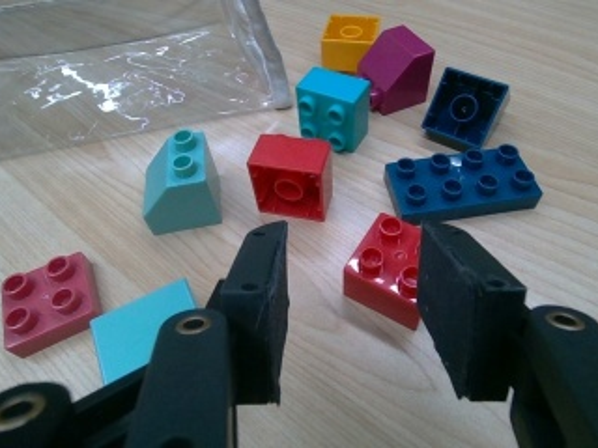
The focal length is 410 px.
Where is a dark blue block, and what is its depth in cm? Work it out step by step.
Pixel: (477, 182)
Endpoints: (391, 194), (531, 174)
Span in the image = √((531 − 391)² + (194 − 174)²) = 141 px
True span ≈ 6.3 cm
Distance = focal length × true span / span in the image = 410 × 6.3 / 141 = 18.3 cm
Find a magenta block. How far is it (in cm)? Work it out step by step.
Pixel: (395, 66)
Endpoints: (384, 32), (413, 105)
Span in the image = √((413 − 384)² + (105 − 32)²) = 79 px
True span ≈ 4.2 cm
Distance = focal length × true span / span in the image = 410 × 4.2 / 79 = 21.8 cm
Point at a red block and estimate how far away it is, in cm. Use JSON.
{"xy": [51, 301], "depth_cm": 15.0}
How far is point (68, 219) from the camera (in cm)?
19.2
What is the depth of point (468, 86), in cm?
20.2
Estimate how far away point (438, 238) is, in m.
0.09
